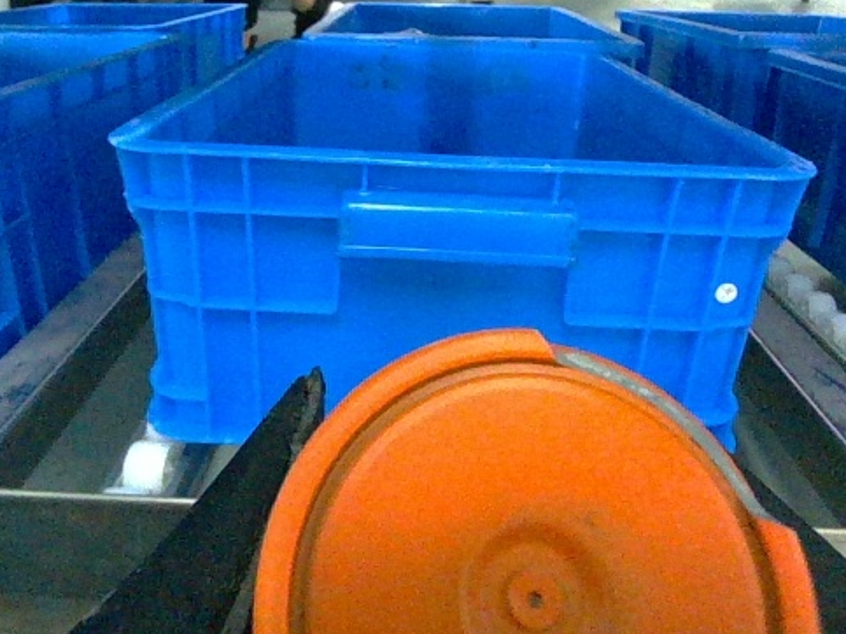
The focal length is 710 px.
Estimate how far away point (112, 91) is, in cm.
57.4
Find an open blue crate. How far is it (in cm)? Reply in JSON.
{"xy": [461, 221], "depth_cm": 30.4}
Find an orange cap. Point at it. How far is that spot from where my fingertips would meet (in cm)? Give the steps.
Where the fingertips would meet: pixel (457, 396), depth ≈ 10.1 cm
Orange cap: pixel (524, 501), depth ≈ 6.3 cm
Forward = object depth - fingertip depth = 6.3 - 10.1 = -3.8 cm
Right of the fingertips ≈ 0.3 cm
Down from the fingertips ≈ 0.1 cm
Distance = √(forward² + right² + down²) = √((-3.8)² + 0.3² + 0.1²) = 3.8 cm
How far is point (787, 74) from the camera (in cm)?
67.6
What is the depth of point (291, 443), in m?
0.071
